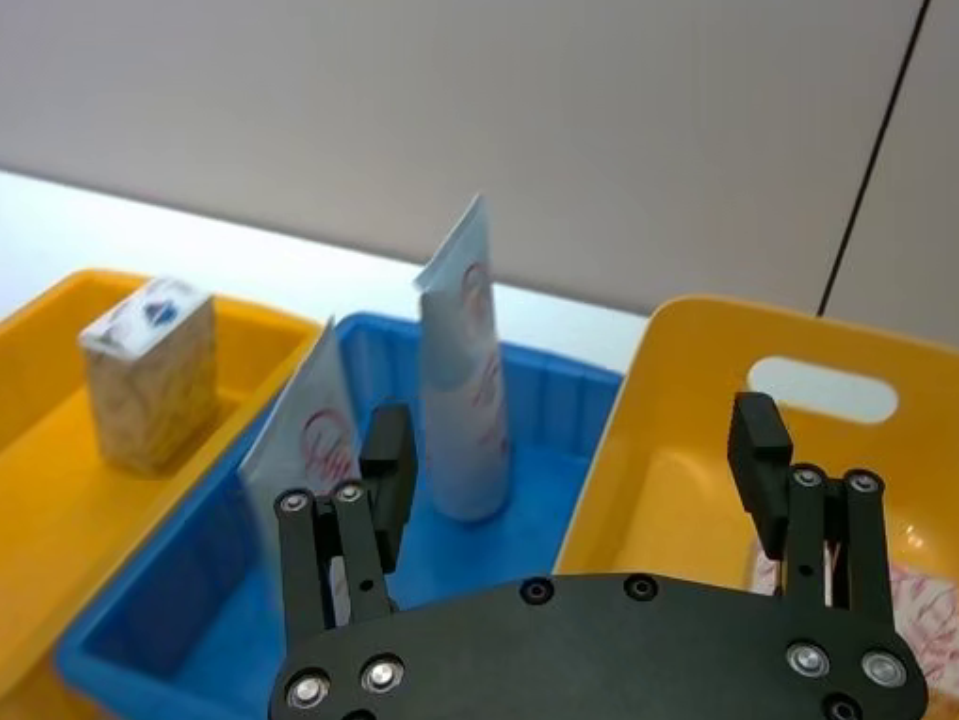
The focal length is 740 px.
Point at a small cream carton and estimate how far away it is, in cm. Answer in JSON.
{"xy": [151, 349], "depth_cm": 35.6}
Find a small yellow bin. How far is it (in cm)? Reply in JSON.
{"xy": [42, 519], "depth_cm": 38.7}
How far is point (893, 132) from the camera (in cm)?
45.8
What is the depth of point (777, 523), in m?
0.147
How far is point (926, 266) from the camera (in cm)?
50.1
